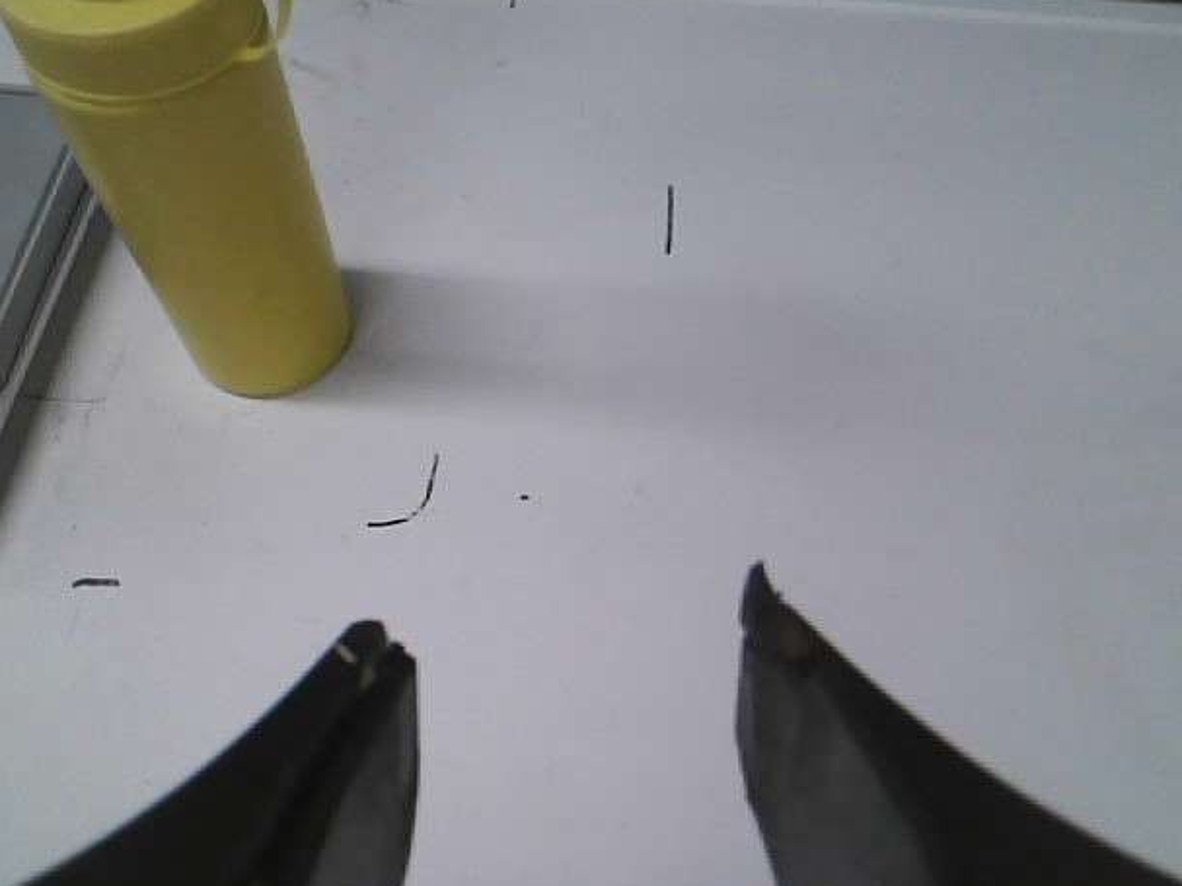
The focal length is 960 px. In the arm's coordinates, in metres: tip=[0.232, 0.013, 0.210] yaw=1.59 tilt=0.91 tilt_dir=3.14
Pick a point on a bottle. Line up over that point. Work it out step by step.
Bottle: pixel (158, 73)
Going straight down, the gripper lands at: (566, 881)
Gap right in the image ~ -0.098 m
Gap up in the image ~ 0.164 m
Image right, in the arm's axes = (cos(yaw), sin(yaw)) = (cos(1.59), sin(1.59)) = (-0.019, 1.000)
Image up, in the arm's axes = (-sin(yaw), cos(yaw)) = (-1.000, -0.019)
Move = gap right * image right + gap up * image up = -0.098 * (-0.019, 1.000) + 0.164 * (-1.000, -0.019) = (-0.162, -0.101) m
Goal = tip + move = (0.232, 0.013) + (-0.162, -0.101) = (0.070, -0.088) m
Length of the move = sqrt((-0.162)**2 + (-0.101)**2) = 0.191 m
Already lined up (within 0.02 m)? 0.191 >= 0.02, so no
